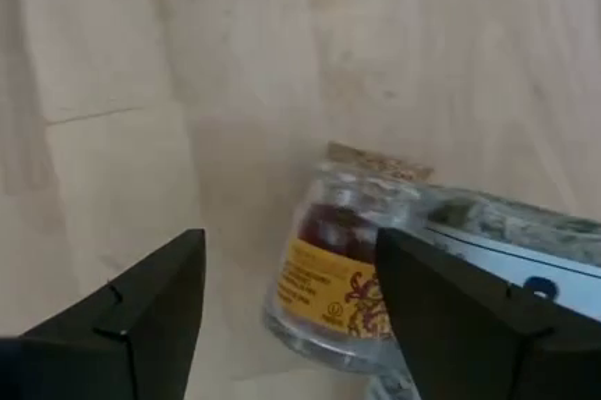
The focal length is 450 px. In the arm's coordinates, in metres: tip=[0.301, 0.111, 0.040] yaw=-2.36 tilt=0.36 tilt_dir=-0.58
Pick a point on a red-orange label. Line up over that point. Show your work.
Red-orange label: pixel (349, 269)
Where the gripper would land: (288, 235)
Error right in the image ≈ 0.016 m
Error up in the image ≈ -0.008 m
Image right, in the arm's axes = (cos(yaw), sin(yaw)) = (cos(-2.36), sin(-2.36)) = (-0.710, -0.704)
Image up, in the arm's axes = (-sin(yaw), cos(yaw)) = (0.704, -0.710)
Move = error right × image right + error up × image up = 0.016 × (-0.710, -0.704) + (-0.008) × (0.704, -0.710) = (-0.017, -0.006) m
New position = tip + move = (0.301, 0.111) + (-0.017, -0.006) = (0.284, 0.105) m
Length of the move = √((-0.017)² + (-0.006)²) = 0.018 m
Already lined up (within 0.02 m)? 0.018 < 0.02, so yes
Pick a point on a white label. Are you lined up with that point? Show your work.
White label: pixel (523, 257)
Where the gripper would land: (288, 235)
Error right in the image ≈ 0.057 m
Error up in the image ≈ -0.003 m
Image right, in the arm's axes = (cos(yaw), sin(yaw)) = (cos(-2.36), sin(-2.36)) = (-0.710, -0.704)
Image up, in the arm's axes = (-sin(yaw), cos(yaw)) = (0.704, -0.710)
Move = error right × image right + error up × image up = 0.057 × (-0.710, -0.704) + (-0.003) × (0.704, -0.710) = (-0.043, -0.038) m
New position = tip + move = (0.301, 0.111) + (-0.043, -0.038) = (0.258, 0.073) m
Length of the move = √((-0.043)² + (-0.038)²) = 0.057 m
Lined up (within 0.02 m)? 0.057 ≥ 0.02, so no
